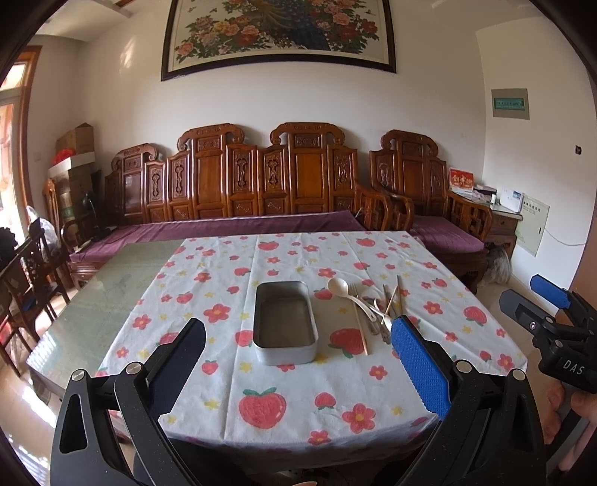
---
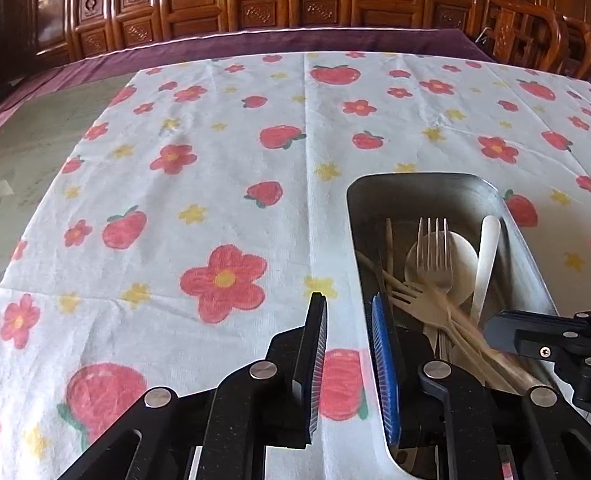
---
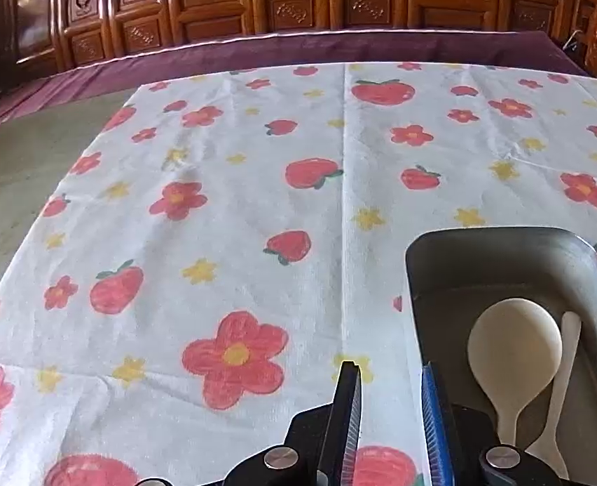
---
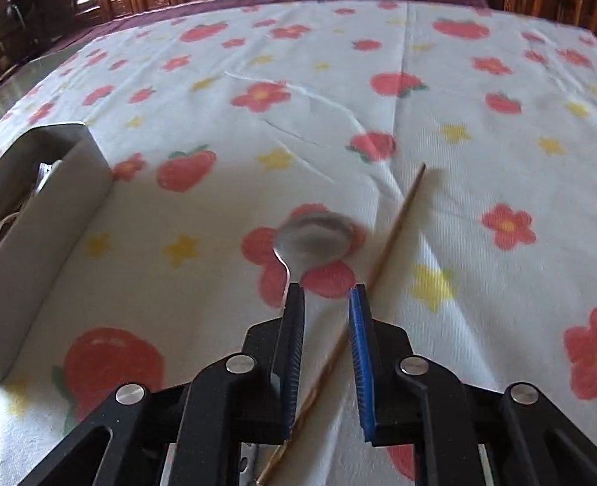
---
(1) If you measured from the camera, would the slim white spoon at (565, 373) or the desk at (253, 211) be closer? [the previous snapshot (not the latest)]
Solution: The slim white spoon.
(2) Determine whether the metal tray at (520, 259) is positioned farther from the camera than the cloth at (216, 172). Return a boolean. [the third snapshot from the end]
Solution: False
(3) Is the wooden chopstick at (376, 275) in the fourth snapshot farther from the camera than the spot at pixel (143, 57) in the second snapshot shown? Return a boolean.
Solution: False
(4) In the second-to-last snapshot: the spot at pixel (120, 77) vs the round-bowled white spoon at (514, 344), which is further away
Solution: The spot at pixel (120, 77).
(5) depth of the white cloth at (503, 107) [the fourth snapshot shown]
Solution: 25.7cm.
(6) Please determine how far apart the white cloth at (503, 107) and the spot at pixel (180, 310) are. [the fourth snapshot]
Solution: 29.4cm.
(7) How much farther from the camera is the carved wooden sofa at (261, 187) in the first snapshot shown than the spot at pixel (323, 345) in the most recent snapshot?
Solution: 135.1cm.
